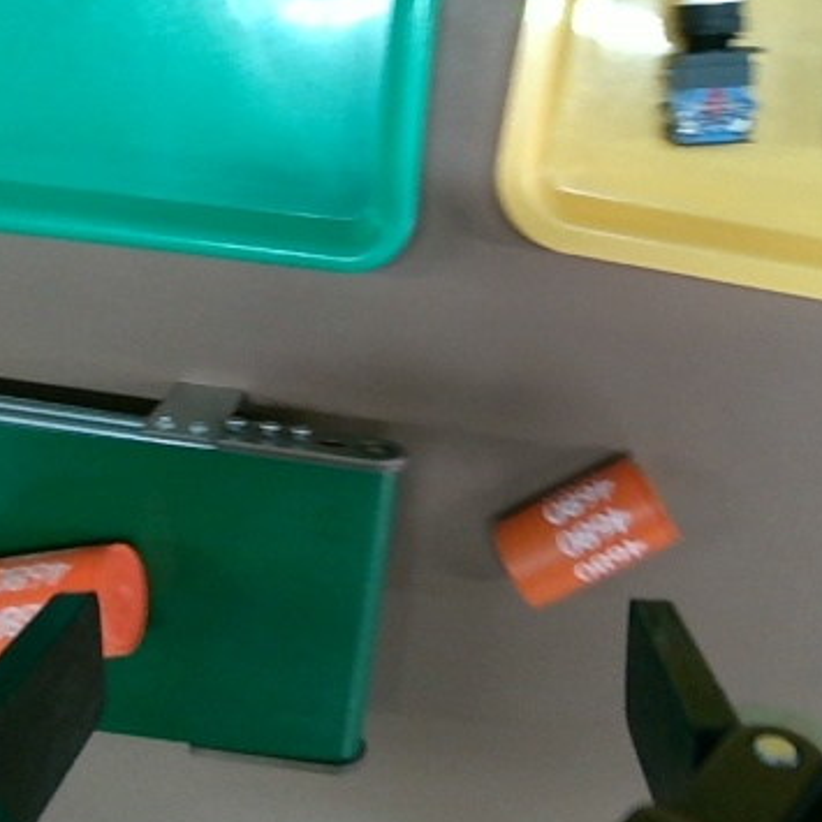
If the orange cylinder @ <603, 522> were shoved to the right across the picture, would it head toward the edge or the middle?
A. the edge
B. the middle
A
Hit the orange cylinder @ <603, 522> sideways toward the nearest side edge of the frame. Which way is that, left or right?
A. left
B. right
B
